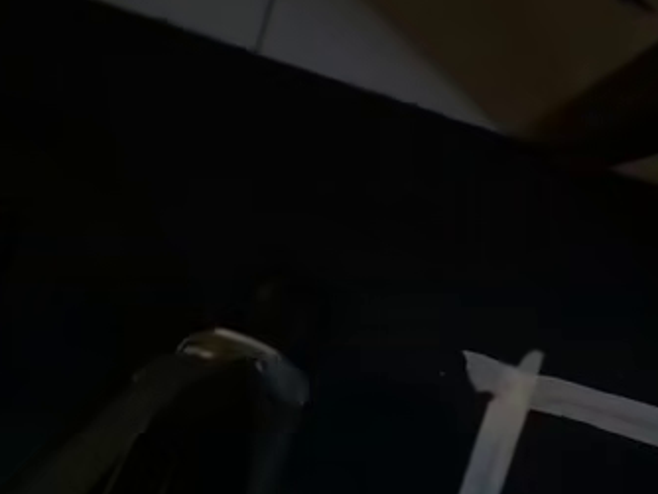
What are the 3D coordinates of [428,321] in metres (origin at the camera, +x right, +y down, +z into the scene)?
(0.087, 0.065, 0.685)

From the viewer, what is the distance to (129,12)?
68.3 centimetres

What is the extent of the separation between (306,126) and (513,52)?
187mm

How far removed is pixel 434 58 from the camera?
674mm

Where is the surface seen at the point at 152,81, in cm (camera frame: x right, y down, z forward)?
(-14.3, -13.6, 68.5)

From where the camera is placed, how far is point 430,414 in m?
0.691

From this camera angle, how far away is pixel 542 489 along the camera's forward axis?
27.22 inches

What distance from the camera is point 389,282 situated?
2.245 ft

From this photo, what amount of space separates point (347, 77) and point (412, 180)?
0.102 metres

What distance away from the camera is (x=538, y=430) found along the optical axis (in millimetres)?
687

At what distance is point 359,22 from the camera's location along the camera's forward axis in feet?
2.218

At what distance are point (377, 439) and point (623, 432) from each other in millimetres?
221

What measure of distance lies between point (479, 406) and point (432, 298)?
10.6 centimetres

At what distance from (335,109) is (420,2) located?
0.115 metres

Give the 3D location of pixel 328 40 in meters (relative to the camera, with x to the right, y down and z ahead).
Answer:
(0.001, -0.173, 0.678)

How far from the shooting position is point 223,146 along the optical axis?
68.5 centimetres

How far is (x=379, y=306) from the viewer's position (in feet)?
2.251

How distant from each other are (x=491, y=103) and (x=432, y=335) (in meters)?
0.207
